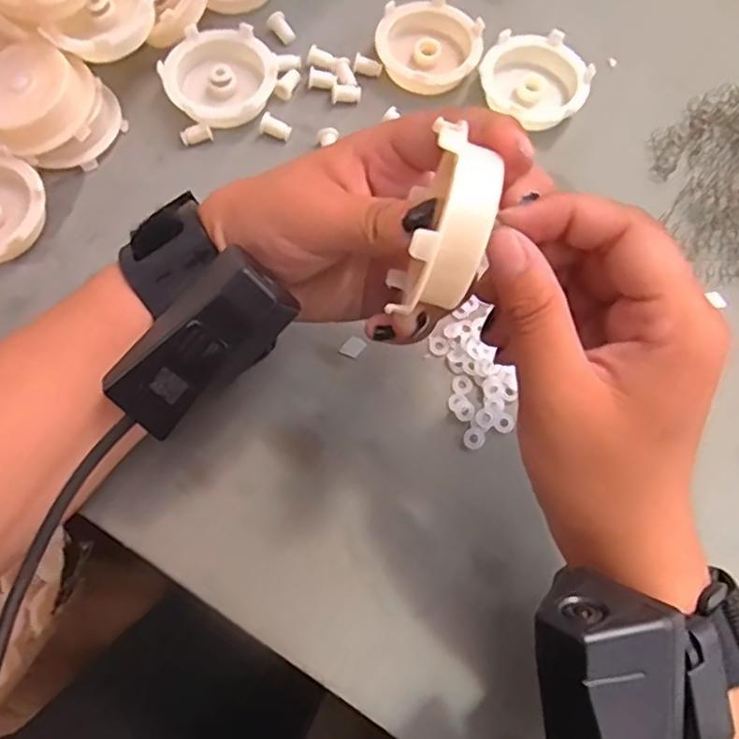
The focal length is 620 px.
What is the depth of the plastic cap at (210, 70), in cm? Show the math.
Endpoints: (157, 72), (278, 72)
Physical span ≈ 6.5 cm
Span in the image = 278 − 157 = 121 px
Distance from the camera = focal length × physical span ÷ span in the image = 620 × 6.5 ÷ 121 = 33.3 cm
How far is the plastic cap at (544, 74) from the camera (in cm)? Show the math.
Endpoints: (478, 72), (596, 72)
Physical span ≈ 6.5 cm
Span in the image = 596 − 478 = 118 px
Distance from the camera = focal length × physical span ÷ span in the image = 620 × 6.5 ÷ 118 = 34.2 cm
